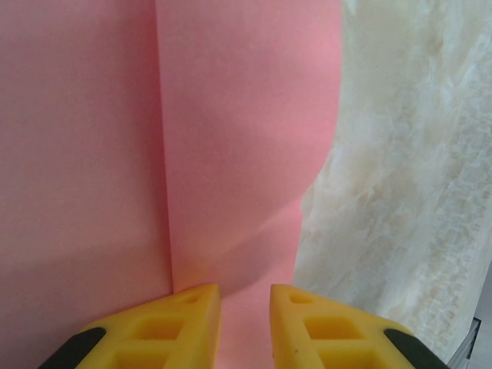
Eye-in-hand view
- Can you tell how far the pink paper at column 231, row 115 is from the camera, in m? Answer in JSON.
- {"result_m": 0.077}
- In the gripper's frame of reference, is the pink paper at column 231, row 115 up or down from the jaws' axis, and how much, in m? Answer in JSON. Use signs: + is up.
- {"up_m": 0.054}
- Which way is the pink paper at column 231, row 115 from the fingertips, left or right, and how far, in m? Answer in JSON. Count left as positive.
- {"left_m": 0.003}
